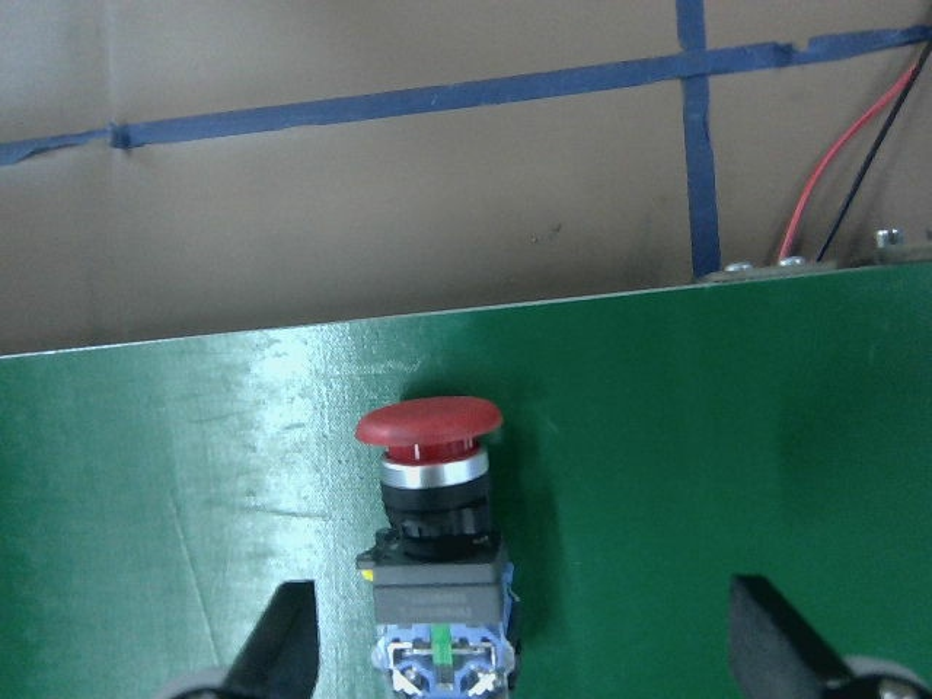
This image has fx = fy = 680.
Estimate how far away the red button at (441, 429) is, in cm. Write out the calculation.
Physical size ≈ 4.0 cm
Opposite edges: (359, 439), (501, 422)
Size in the image = √((501 - 359)² + (439 - 422)²) = 143 px
Depth = focal length · physical size / size in the image = 680 · 4.0 / 143 = 19.0 cm
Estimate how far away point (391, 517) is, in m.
0.187
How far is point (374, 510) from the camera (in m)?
0.204
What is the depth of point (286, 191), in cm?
28.0
